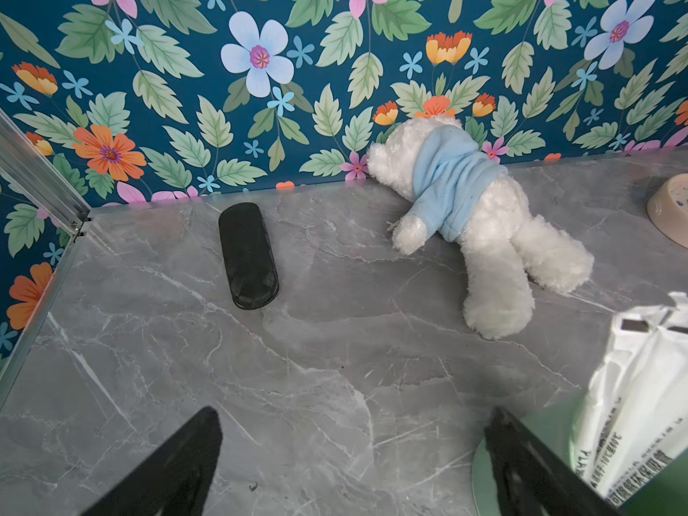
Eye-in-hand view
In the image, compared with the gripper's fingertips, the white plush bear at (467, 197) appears higher.
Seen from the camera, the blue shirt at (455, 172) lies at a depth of 35.8 centimetres.
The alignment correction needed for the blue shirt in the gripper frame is 11.9 centimetres to the right and 1.1 centimetres up.
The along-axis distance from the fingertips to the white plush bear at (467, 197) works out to 27.4 centimetres.
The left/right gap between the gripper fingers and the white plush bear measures 12.8 centimetres to the right.
